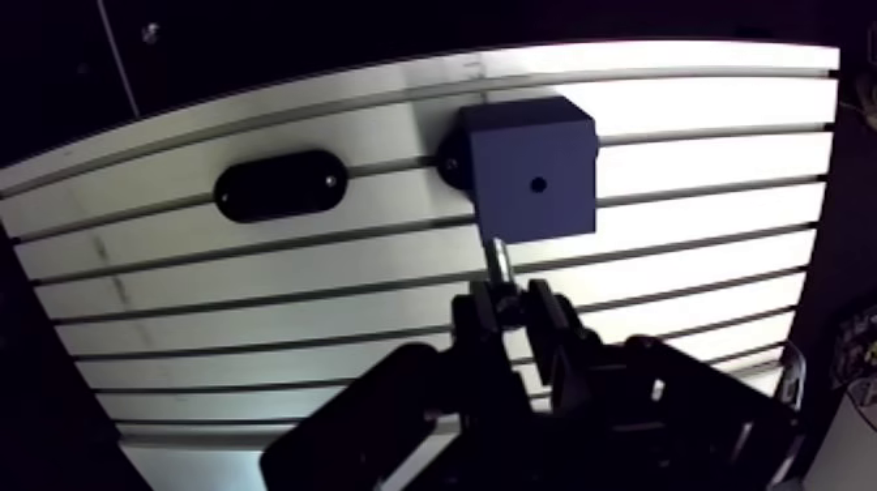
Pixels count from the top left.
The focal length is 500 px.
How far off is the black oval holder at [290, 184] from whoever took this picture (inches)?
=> roughly 13.7 inches
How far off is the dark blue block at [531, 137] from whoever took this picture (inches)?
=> roughly 10.9 inches
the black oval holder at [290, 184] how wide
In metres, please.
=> roughly 0.044 metres
